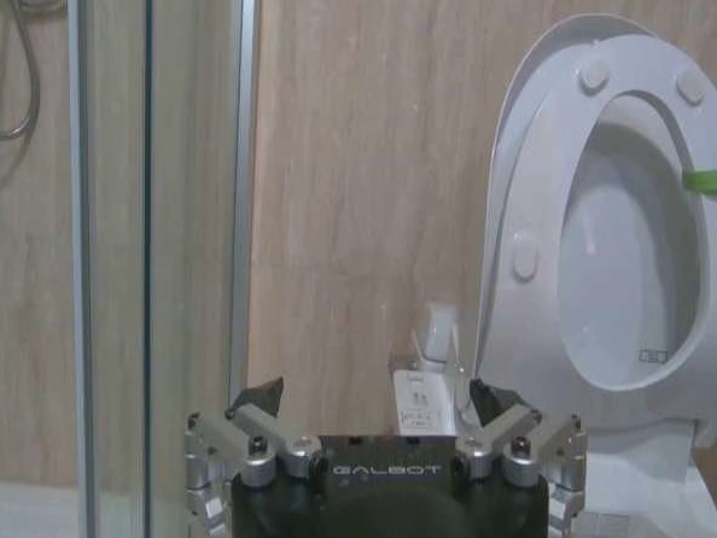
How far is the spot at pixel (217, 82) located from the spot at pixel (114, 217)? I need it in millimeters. About 343 mm
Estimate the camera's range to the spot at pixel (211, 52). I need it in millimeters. About 674 mm
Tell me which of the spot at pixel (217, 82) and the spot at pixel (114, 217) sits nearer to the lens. The spot at pixel (114, 217)
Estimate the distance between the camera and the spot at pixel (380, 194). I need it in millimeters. About 746 mm
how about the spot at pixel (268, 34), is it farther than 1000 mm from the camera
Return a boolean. False
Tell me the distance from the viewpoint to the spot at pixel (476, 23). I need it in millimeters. About 733 mm
